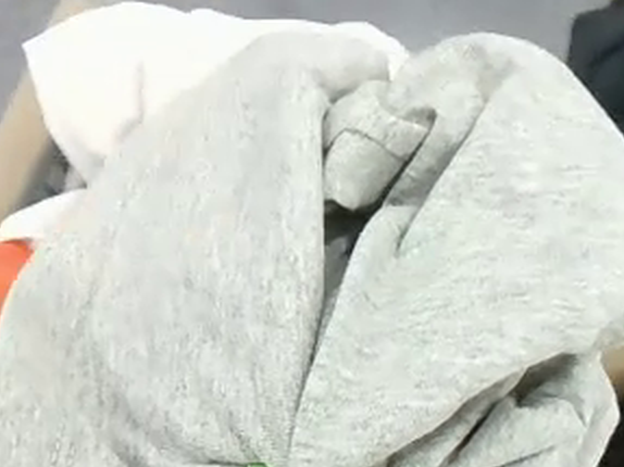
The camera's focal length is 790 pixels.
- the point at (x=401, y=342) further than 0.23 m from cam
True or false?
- false
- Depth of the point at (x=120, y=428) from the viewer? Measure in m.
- Estimated at 0.145 m.
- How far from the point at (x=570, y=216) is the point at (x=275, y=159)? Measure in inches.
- My estimate is 2.3 in.
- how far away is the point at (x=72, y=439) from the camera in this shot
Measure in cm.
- I'd say 14.6 cm.
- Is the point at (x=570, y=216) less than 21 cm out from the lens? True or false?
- true
